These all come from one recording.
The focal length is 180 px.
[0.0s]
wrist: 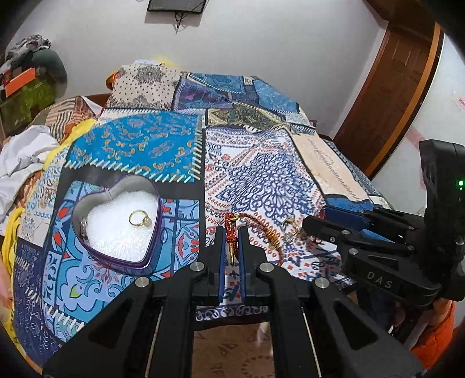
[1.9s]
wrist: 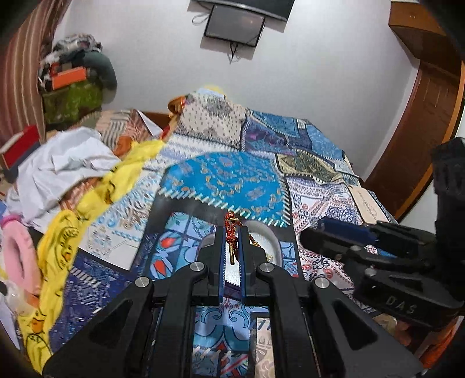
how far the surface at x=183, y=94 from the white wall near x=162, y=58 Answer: 372 millimetres
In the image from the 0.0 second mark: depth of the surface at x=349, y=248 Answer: 101 millimetres, roughly.
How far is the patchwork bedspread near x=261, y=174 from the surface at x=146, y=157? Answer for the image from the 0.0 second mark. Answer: About 167 millimetres.
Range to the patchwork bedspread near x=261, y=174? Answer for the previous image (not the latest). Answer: 226 millimetres, roughly.
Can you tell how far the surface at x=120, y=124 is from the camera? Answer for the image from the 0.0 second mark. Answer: It's about 253 millimetres away.
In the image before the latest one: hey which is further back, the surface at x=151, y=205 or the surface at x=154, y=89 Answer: The surface at x=154, y=89 is the more distant one.
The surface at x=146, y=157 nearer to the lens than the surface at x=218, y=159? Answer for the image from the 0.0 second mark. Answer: yes
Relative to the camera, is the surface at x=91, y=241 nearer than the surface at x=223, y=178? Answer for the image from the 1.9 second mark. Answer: yes
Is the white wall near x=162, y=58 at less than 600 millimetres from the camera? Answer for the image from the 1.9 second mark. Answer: no
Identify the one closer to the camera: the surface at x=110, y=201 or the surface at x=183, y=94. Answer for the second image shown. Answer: Closer: the surface at x=110, y=201
